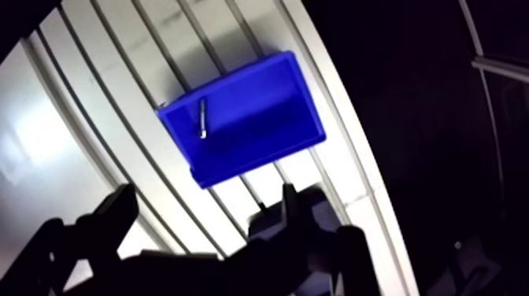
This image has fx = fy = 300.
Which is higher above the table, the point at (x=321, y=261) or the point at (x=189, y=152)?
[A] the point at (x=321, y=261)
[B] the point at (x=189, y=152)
A
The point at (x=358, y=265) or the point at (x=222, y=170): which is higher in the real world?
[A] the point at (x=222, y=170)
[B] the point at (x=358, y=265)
B
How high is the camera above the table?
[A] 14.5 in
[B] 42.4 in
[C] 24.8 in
A
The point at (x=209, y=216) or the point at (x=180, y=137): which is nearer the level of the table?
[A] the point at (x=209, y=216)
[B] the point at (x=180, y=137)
A
